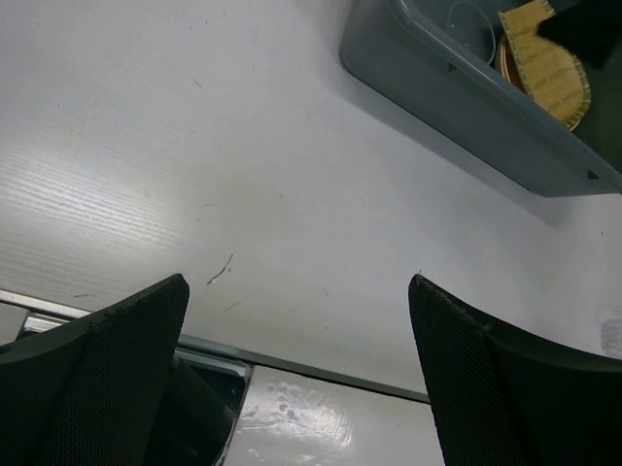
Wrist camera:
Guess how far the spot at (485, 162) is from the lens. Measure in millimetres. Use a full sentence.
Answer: The spot at (485, 162) lies at roughly 587 millimetres from the camera.
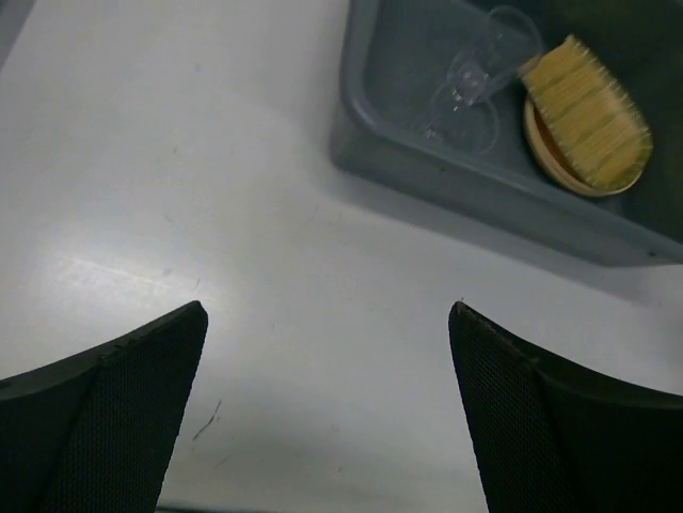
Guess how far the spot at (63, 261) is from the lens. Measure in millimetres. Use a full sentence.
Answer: The spot at (63, 261) lies at roughly 365 millimetres from the camera.
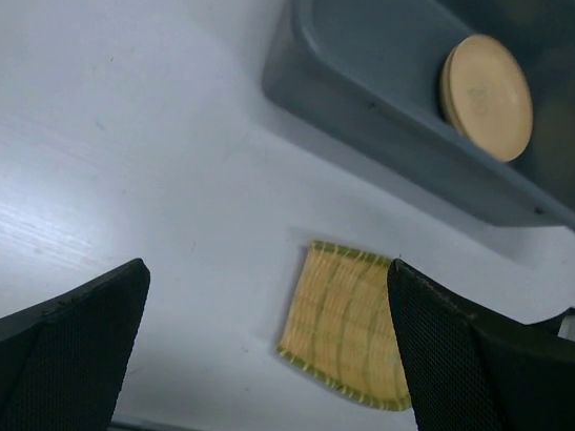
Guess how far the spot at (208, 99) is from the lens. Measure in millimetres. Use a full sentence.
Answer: The spot at (208, 99) lies at roughly 449 millimetres from the camera.
